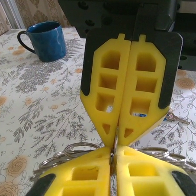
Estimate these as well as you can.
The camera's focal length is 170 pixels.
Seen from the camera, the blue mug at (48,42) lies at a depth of 42.7cm.
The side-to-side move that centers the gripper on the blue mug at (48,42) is 15.9cm to the left.
